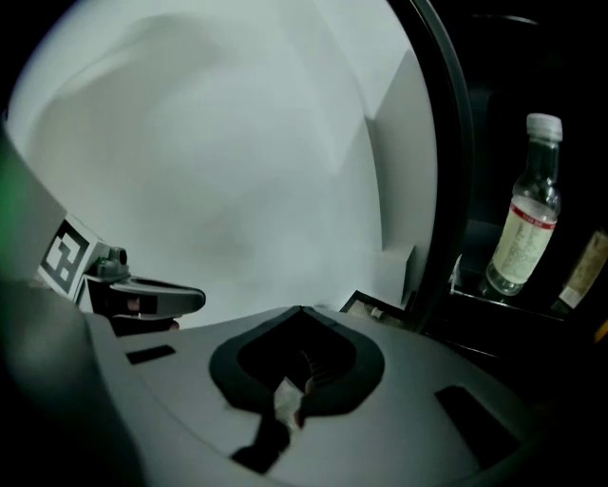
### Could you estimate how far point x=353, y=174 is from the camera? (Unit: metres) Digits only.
0.437

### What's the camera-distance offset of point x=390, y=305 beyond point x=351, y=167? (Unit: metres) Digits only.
0.179

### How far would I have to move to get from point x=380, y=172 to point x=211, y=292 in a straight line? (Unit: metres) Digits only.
0.600

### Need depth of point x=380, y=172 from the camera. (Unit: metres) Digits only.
0.412

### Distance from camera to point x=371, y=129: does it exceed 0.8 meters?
no

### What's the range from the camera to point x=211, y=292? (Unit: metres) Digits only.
0.301

